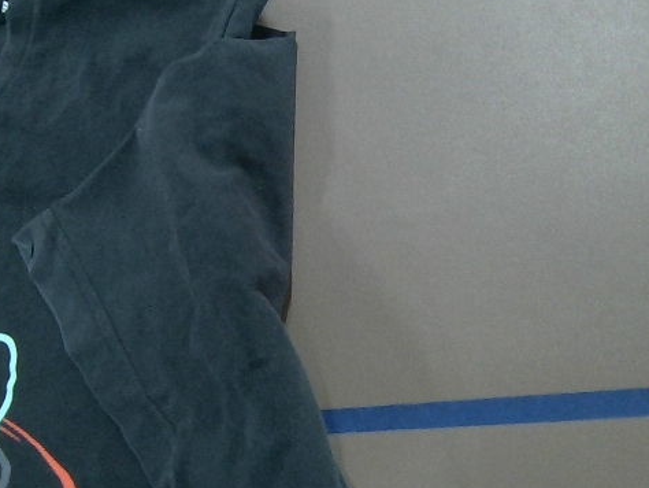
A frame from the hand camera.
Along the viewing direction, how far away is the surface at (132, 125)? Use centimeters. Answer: 30.2 cm
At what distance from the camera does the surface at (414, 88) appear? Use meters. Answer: 0.269 m
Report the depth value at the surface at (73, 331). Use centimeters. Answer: 28.6 cm
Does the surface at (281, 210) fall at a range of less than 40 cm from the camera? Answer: yep
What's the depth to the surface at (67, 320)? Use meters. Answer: 0.289 m
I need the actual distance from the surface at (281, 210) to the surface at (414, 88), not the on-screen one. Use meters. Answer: 0.076 m
